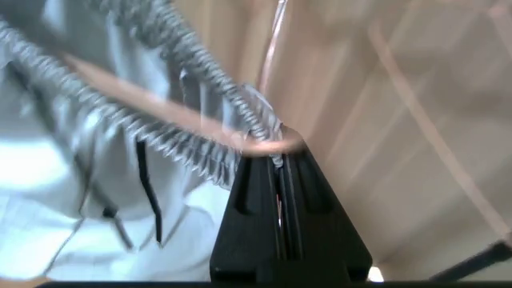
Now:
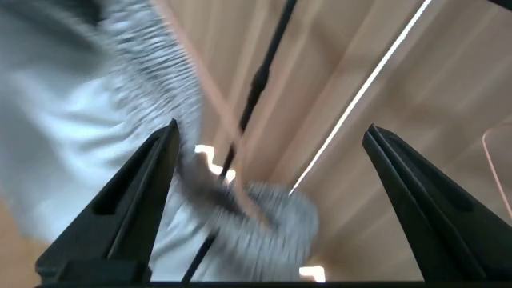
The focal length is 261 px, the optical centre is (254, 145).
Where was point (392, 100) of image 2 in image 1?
[297, 21]
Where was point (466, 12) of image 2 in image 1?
out of view
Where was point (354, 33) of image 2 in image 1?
out of view
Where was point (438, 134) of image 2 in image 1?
[345, 42]
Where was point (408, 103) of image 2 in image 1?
[312, 20]
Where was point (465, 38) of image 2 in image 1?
out of view
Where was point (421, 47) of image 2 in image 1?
out of view
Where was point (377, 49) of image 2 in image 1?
out of view
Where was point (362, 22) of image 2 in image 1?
out of view
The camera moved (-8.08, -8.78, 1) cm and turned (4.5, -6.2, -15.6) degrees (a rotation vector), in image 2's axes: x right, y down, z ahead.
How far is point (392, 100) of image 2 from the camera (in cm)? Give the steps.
In image 1: (297, 21)
Lens distortion: small
With the camera's turn undone = (297, 21) rotated by (-4.5, 6.2, 15.6) degrees = (354, 61)
Parallax in y = 61 - 100 = -39 px
Pixels from centre = 61 - 145 = -84 px
Depth = (focal length × move down - pixels from centre × move ahead) / parallax = (261 × (-8.78) - (-84) × 1) / (-39) = (-2291.58 - (-84)) / (-39) = -2207.58 / (-39) = 56.6 cm
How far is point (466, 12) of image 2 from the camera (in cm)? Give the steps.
In image 1: out of view, so can't triangulate
Depth ≈ 43.3 cm
